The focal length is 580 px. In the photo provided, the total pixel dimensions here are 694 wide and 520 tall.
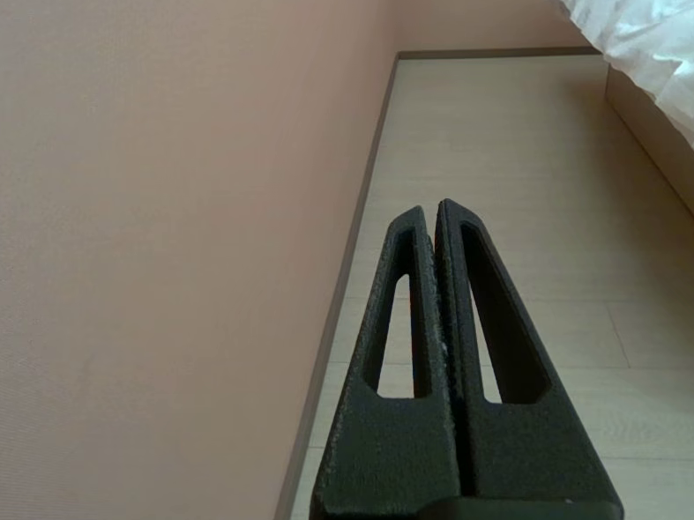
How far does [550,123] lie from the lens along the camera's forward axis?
1.981 m

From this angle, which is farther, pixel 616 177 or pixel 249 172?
pixel 616 177

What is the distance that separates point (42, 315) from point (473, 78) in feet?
7.989

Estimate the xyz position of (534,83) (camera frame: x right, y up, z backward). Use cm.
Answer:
(80.3, 75.4, -238.2)

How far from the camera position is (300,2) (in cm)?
88.8

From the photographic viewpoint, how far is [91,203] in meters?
0.376

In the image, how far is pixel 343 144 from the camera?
129.2 centimetres

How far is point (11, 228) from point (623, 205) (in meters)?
1.462

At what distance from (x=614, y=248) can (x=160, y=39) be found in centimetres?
114.3

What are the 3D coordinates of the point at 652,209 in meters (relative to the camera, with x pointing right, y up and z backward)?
(0.787, 0.131, -1.423)

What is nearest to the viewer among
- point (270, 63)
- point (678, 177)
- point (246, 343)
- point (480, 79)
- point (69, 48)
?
point (69, 48)

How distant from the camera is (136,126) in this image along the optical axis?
0.427 metres

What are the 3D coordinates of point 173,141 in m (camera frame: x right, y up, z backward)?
(-0.142, 0.099, -0.484)

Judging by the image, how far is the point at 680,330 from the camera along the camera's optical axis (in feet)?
3.440

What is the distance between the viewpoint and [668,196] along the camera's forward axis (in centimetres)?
147.6

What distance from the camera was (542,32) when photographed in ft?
8.886

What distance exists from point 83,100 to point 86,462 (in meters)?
0.227

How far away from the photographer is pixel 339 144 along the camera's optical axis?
1.243m

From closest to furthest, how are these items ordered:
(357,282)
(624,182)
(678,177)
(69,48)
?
(69,48)
(357,282)
(678,177)
(624,182)

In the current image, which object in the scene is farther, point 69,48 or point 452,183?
point 452,183

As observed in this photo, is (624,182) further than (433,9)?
No

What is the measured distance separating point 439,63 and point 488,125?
85.7 centimetres

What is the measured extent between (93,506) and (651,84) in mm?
956
